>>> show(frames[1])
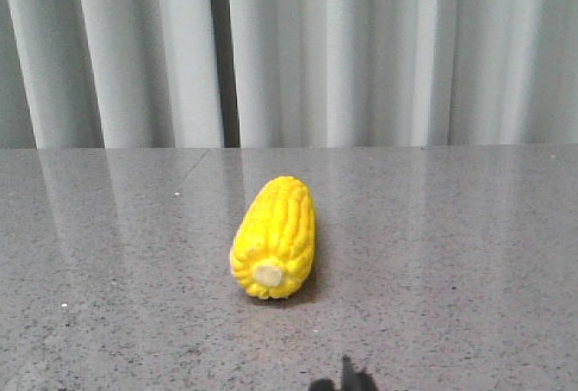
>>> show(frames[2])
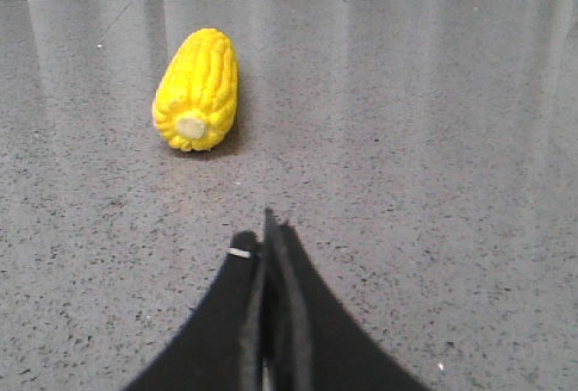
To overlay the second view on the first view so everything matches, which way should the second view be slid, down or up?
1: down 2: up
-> 1
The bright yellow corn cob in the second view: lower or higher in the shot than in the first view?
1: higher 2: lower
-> 1
